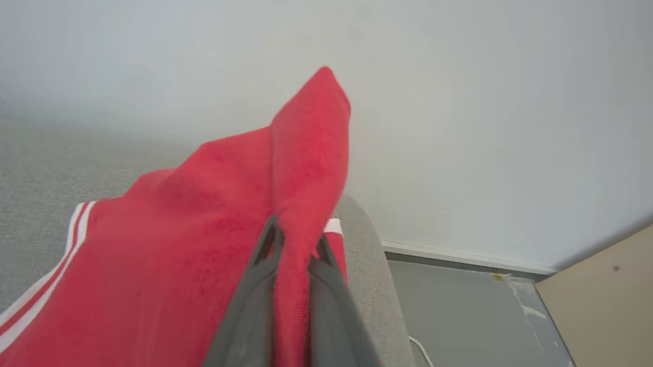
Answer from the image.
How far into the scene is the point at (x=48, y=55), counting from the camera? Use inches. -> 13.2 inches
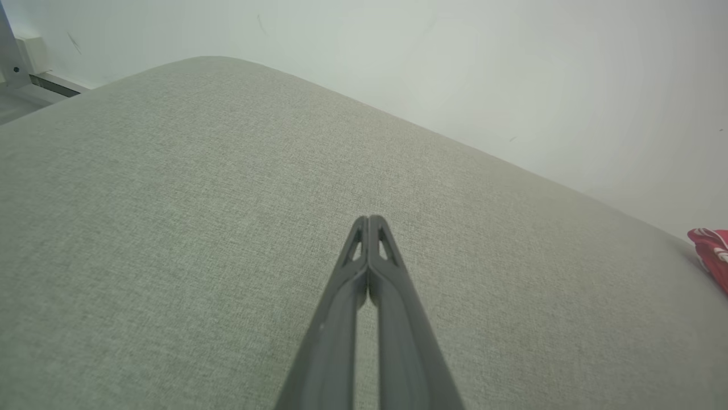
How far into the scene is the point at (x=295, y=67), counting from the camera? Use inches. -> 23.3 inches
